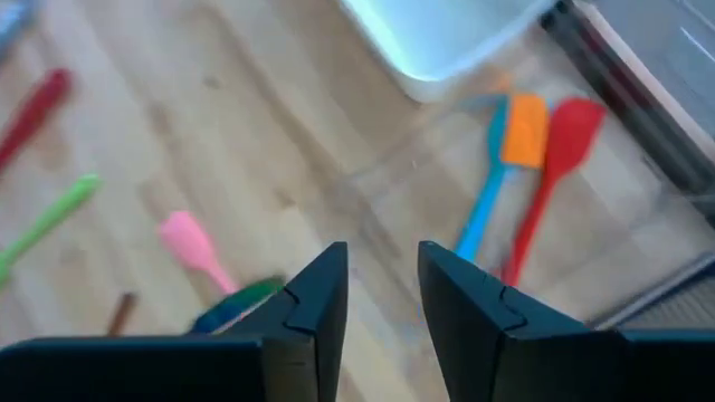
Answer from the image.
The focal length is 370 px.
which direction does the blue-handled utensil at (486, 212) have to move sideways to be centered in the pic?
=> left
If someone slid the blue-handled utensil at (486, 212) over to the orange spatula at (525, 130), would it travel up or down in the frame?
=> up
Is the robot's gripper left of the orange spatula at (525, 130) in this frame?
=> yes
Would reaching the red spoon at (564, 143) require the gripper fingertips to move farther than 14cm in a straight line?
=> yes
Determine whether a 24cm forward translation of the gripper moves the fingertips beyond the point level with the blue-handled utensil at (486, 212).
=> yes
